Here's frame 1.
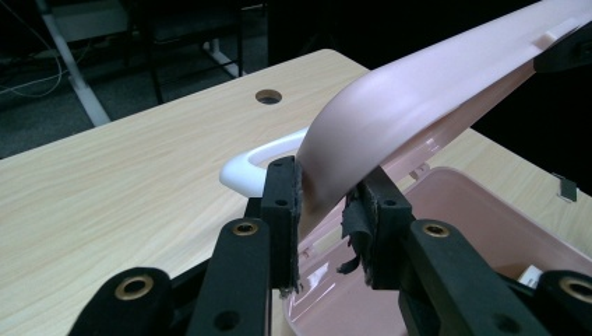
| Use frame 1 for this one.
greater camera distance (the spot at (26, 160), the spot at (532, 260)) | The spot at (26, 160) |
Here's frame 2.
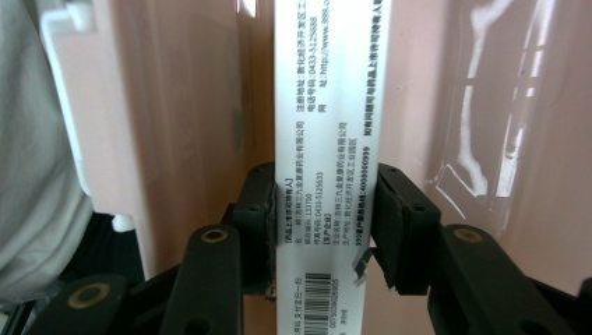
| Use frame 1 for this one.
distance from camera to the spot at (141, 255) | 33.5 centimeters |
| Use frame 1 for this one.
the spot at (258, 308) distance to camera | 4.9 centimeters |
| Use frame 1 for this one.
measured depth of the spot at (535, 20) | 14.7 centimeters |
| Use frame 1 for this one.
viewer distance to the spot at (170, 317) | 6.0 centimeters |
